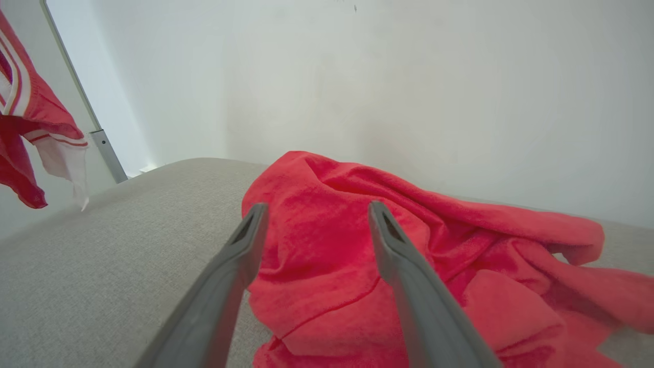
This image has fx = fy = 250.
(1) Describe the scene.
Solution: A heap of red fabric rests on a speckled grey surface, with a plain white wall behind it. Two dark gripper fingers extend from the bottom of the view. At the upper left, part of a red fabric item with white trim hangs into view.
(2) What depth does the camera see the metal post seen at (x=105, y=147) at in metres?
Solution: Its depth is about 0.899 m.
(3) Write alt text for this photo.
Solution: A crumpled red cloth lies on a grey surface in front of a pale wall, with two gripper fingers reaching toward it.
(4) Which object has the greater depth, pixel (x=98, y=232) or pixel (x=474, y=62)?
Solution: Pixel (x=474, y=62) is the farther one.
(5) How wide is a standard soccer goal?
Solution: A standard soccer goal is 7.32 metres wide between the posts.
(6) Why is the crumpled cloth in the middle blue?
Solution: It isn't blue; it's red.
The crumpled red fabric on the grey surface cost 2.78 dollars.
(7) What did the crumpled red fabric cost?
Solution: 2.78 dollars
